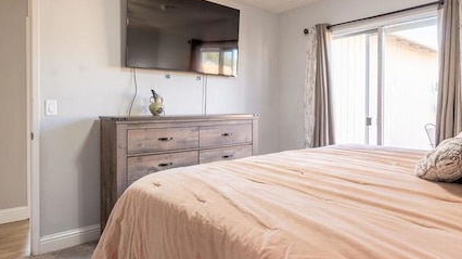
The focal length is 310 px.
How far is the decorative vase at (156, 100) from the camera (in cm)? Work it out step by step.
Endpoints: (154, 89), (155, 115)
Actual size ≈ 25.6 cm
Apparent size = √((155 - 154)² + (115 - 89)²) = 26 px
Distance = focal length · actual size / apparent size = 310 · 25.6 / 26 = 305.2 cm
